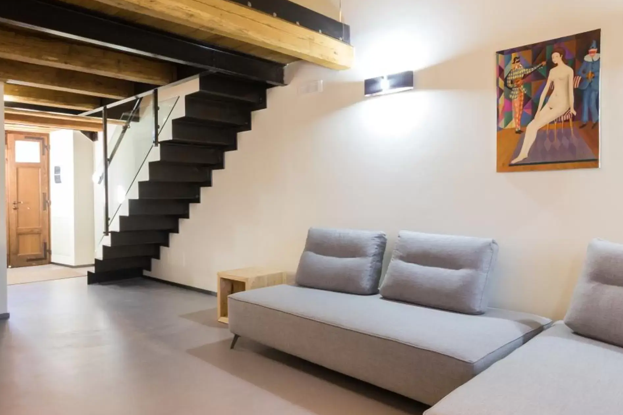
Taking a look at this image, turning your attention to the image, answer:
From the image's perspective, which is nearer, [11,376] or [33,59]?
[11,376]

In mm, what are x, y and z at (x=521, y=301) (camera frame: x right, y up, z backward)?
(1418, -635, -3020)

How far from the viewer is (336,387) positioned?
2.85m

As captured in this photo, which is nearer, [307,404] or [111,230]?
[307,404]

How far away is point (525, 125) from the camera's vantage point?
294cm

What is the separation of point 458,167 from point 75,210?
21.2 ft

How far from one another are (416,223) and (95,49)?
327 cm

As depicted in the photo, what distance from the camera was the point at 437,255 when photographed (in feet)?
10.1

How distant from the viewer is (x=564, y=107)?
2782mm

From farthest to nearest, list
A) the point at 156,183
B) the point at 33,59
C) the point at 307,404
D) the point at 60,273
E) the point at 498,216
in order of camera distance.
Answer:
the point at 60,273 → the point at 156,183 → the point at 33,59 → the point at 498,216 → the point at 307,404

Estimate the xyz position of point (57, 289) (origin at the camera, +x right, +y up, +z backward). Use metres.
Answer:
(-3.17, -1.02, -5.64)

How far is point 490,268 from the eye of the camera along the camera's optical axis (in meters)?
2.90

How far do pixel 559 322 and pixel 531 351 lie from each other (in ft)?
2.15

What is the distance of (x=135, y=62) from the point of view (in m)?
4.40

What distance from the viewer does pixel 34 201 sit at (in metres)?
7.97

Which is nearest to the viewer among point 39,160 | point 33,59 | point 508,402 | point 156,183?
point 508,402

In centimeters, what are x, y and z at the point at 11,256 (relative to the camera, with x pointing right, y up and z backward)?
(-508, -83, -764)

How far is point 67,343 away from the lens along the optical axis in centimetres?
364

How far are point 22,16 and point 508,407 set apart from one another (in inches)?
133

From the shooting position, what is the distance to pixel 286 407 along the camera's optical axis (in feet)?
8.45

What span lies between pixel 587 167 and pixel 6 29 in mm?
4303

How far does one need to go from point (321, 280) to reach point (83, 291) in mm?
3513

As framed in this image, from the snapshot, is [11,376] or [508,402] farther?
[11,376]
